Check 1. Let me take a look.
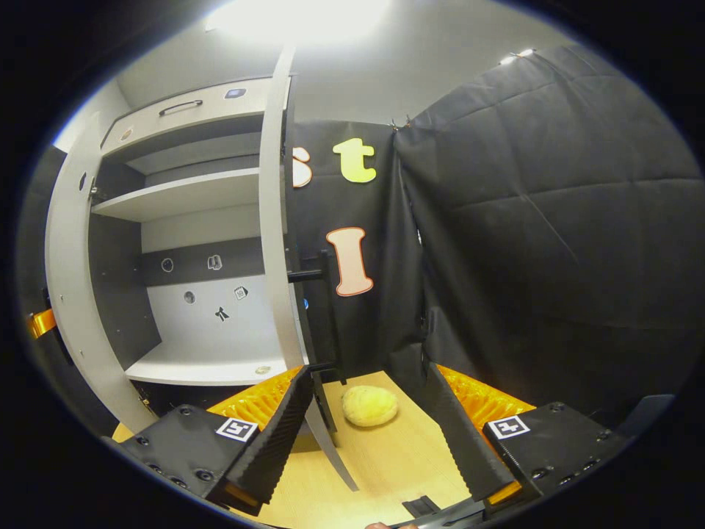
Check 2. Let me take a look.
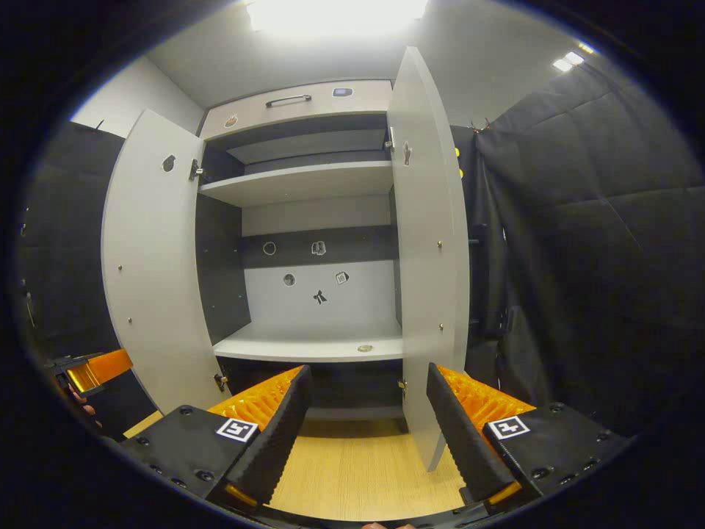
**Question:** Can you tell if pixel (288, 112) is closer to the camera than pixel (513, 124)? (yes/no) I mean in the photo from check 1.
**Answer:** yes

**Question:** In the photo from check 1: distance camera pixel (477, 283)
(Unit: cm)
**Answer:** 76.1 cm.

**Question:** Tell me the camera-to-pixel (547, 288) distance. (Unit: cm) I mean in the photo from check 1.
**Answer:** 48.0 cm, roughly.

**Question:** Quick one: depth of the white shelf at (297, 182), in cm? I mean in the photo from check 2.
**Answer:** The camera is 49.7 cm from the white shelf at (297, 182).

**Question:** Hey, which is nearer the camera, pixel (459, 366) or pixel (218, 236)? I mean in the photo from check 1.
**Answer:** It looks like pixel (218, 236) is nearer.

